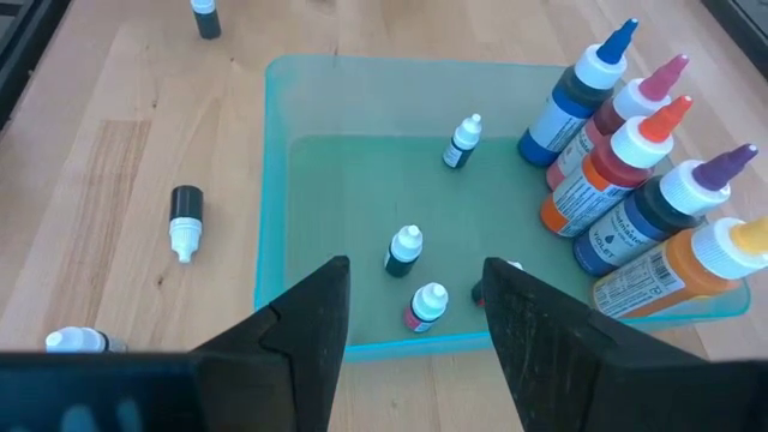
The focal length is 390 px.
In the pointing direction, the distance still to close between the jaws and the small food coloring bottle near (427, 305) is 8.0 cm.
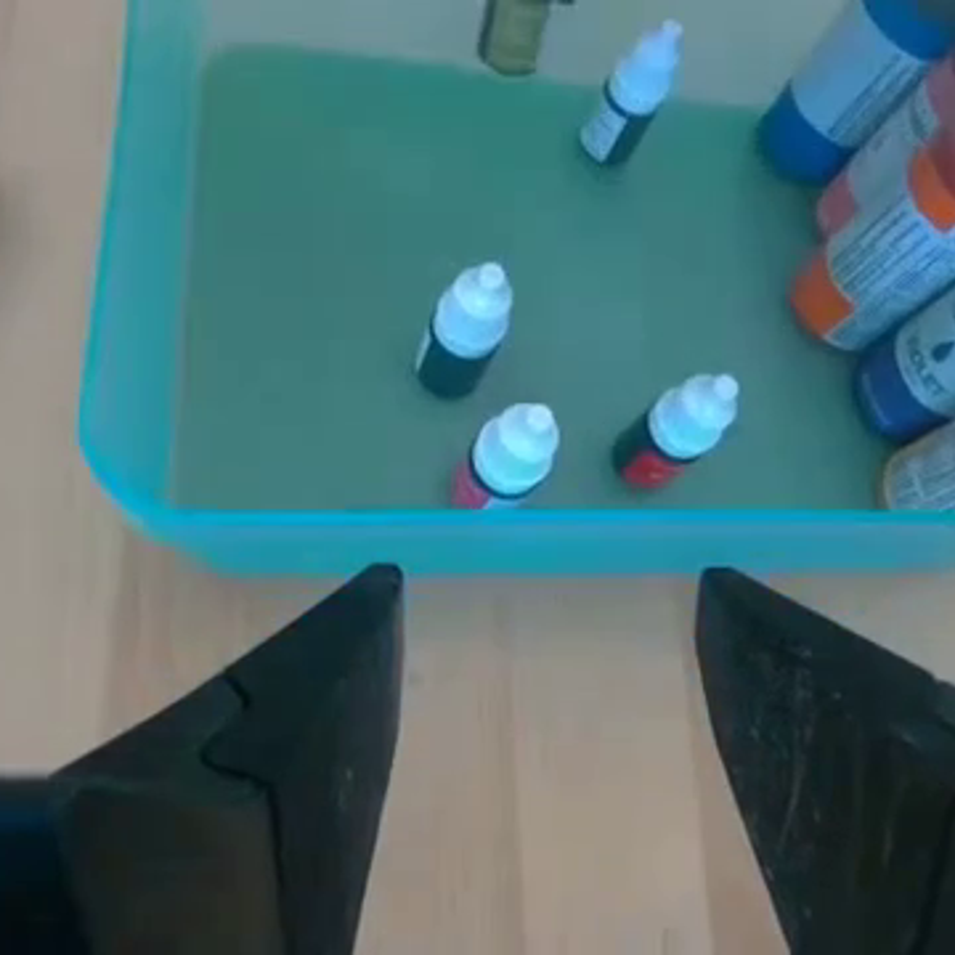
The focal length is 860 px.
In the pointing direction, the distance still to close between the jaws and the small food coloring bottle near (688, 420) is 10.3 cm.
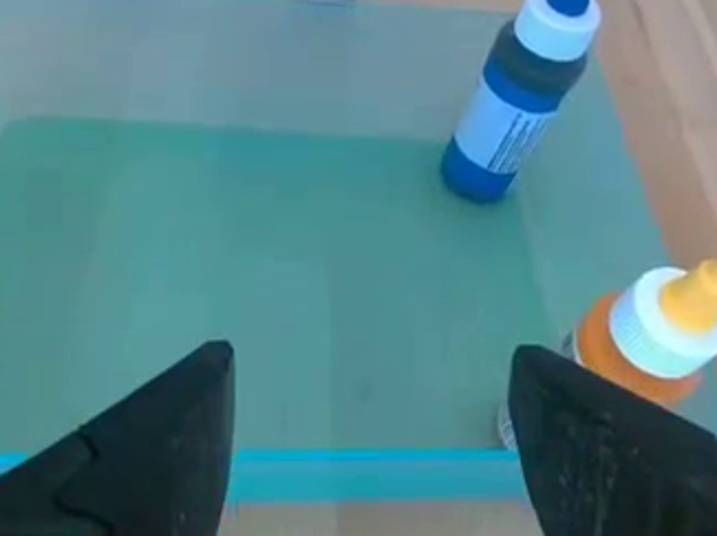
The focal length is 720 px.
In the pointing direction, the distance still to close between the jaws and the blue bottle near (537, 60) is 17.7 cm.
